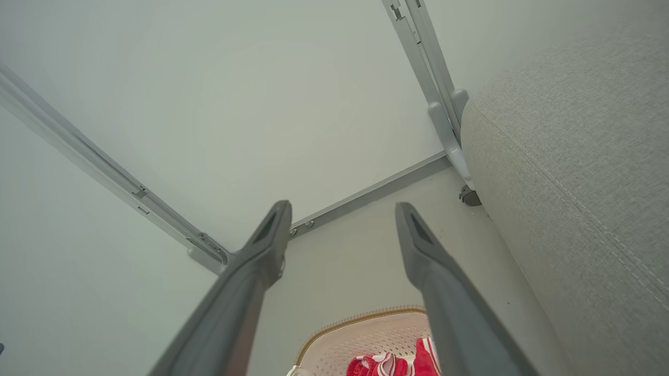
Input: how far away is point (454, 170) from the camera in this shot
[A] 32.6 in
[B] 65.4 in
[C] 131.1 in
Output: A
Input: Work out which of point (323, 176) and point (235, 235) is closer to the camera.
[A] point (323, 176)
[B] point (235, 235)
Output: A
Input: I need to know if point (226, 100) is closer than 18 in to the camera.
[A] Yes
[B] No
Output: B
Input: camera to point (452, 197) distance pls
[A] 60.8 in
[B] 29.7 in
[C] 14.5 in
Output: B
